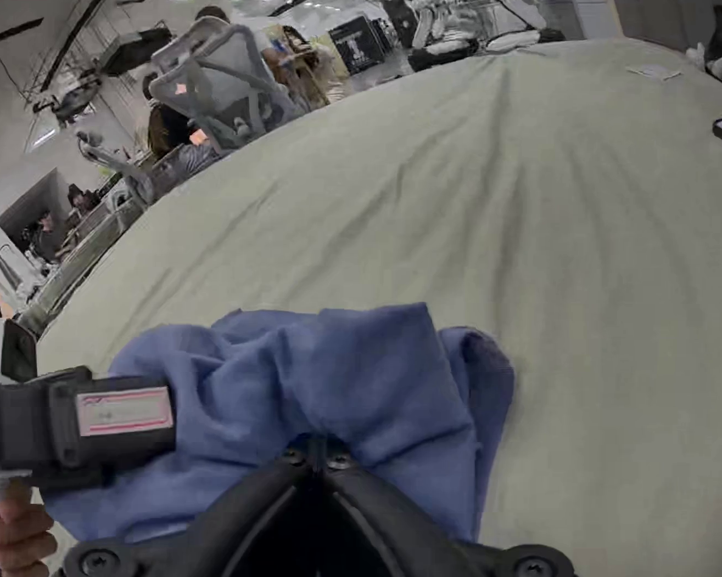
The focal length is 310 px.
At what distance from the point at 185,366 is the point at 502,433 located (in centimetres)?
13.7

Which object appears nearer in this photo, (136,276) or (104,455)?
(104,455)

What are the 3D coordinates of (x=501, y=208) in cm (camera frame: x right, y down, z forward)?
(9.4, -5.4, 19.3)

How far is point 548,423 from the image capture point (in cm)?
9.7

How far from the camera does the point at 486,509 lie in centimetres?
8.4

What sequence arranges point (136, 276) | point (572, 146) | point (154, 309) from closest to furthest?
point (572, 146)
point (154, 309)
point (136, 276)

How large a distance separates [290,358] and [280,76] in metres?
1.656

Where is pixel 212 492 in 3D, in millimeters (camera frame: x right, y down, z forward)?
(-56, 80, 96)

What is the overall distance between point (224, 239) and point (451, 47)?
3553mm

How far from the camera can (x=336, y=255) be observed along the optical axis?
0.746ft

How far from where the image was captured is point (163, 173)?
1454 mm

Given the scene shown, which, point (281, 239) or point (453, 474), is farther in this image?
point (281, 239)

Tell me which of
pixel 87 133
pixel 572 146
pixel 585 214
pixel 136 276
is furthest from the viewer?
pixel 87 133

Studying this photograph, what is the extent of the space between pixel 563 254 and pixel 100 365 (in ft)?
1.461

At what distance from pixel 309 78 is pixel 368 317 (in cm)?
222.8

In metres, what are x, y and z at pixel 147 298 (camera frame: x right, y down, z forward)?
(-0.277, 0.010, 0.343)

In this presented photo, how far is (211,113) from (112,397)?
4.818 feet

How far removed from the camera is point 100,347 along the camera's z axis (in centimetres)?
31.1

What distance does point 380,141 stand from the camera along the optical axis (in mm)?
377

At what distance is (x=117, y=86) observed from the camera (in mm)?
4514

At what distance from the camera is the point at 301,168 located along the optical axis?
431 mm

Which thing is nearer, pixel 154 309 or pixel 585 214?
pixel 585 214

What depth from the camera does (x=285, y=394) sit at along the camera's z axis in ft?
0.347
